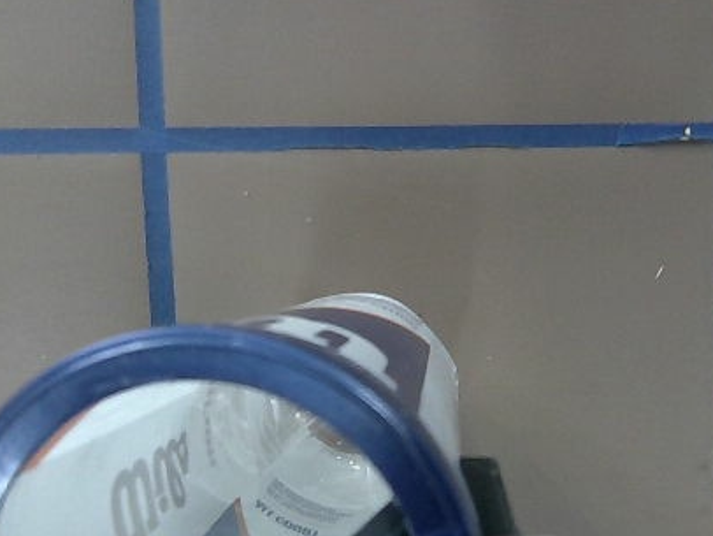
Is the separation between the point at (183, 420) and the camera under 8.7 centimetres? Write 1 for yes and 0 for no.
0
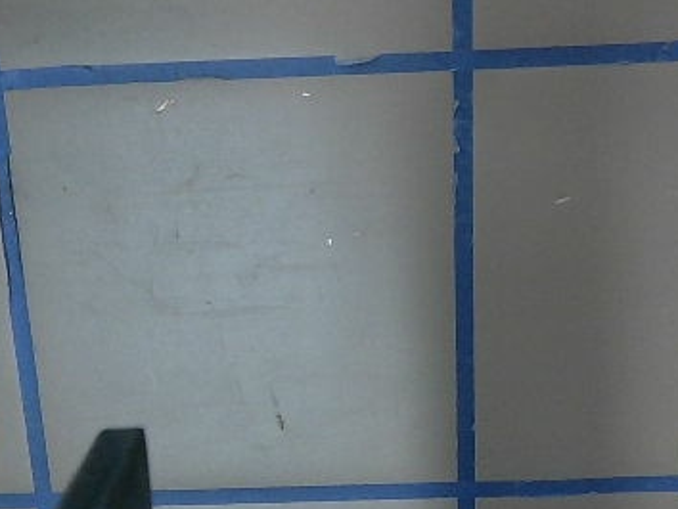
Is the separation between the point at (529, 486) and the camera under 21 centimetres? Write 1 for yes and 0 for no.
0
